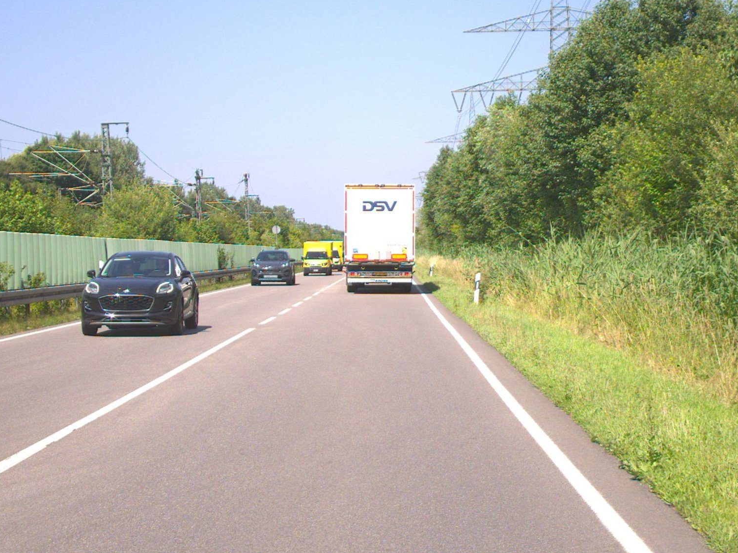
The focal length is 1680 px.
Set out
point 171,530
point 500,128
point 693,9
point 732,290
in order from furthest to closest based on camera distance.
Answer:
point 500,128
point 693,9
point 732,290
point 171,530

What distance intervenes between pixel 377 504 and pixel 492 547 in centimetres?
160

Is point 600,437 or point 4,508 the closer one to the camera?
point 4,508

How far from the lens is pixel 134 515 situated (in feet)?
32.1

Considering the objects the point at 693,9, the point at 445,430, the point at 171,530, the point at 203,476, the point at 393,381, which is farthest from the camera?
the point at 693,9

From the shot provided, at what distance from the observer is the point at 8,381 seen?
19.6 meters

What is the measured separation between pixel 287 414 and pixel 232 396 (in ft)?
6.42

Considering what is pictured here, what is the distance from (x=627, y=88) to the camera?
50143 mm

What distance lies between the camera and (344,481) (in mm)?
11236

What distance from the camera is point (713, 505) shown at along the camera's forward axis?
32.3 ft

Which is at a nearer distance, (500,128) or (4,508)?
(4,508)

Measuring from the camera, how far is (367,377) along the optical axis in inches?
796

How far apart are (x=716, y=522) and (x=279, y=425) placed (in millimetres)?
6334

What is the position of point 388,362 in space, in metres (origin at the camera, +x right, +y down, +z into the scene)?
(0.26, 1.17, 23.04)

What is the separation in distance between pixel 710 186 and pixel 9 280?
14189mm

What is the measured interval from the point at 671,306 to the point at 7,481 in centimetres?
1566

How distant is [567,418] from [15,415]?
16.9ft

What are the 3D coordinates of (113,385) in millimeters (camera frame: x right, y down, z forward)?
(-2911, 1239, 19232)

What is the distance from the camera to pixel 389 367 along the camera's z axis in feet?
72.4

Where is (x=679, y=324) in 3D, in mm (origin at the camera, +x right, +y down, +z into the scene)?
(4519, 688, 24440)

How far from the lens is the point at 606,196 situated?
4872 centimetres

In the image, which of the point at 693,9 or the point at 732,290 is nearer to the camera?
the point at 732,290

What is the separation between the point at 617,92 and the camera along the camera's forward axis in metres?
48.8
